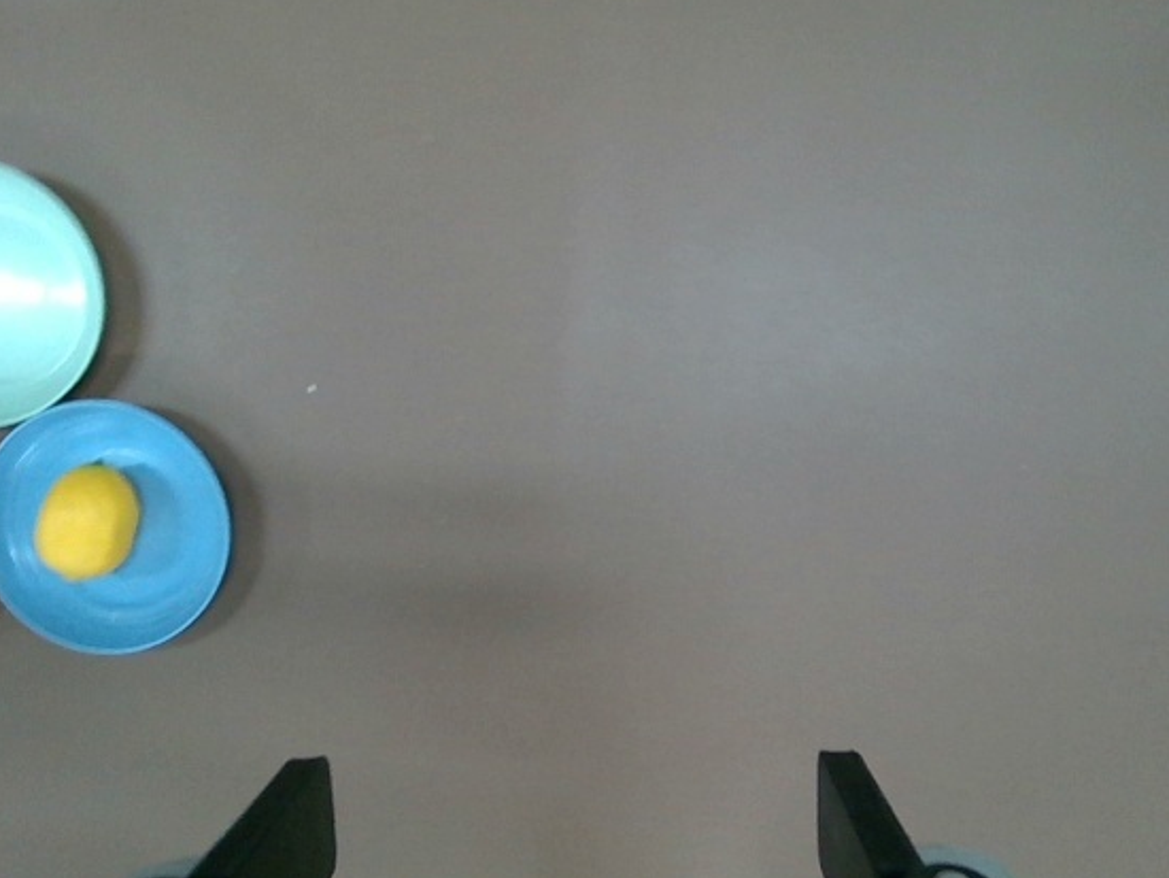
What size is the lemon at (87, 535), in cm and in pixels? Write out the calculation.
Actual size ≈ 8.6 cm
Edge pixels: (87, 464), (87, 579)
Apparent size = 579 - 464 = 115 px
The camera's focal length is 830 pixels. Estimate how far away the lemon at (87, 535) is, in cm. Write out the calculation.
Distance = focal length * actual size / apparent size = 830 * 8.6 / 115 = 62.1 cm
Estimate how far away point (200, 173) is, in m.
0.626
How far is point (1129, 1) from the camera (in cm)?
60.0
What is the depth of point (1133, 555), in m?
0.645
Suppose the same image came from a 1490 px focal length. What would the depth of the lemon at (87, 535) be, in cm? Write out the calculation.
Distance = focal length * actual size / apparent size = 1490 * 8.6 / 115 = 111.4 cm
